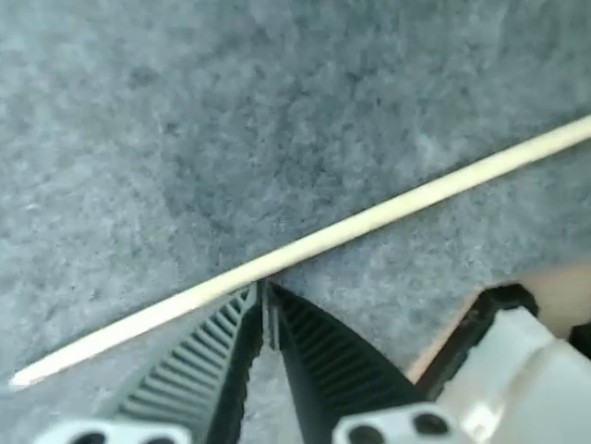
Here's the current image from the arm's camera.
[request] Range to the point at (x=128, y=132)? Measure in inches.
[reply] 4.9 in
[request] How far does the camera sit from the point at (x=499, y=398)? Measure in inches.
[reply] 5.1 in
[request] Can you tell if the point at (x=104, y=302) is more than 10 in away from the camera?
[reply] No
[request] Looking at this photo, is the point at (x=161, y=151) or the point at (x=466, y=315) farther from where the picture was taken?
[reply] The point at (x=466, y=315)
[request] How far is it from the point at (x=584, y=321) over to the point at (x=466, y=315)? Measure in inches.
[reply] 1.6 in
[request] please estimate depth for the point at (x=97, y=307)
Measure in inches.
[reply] 5.8 in
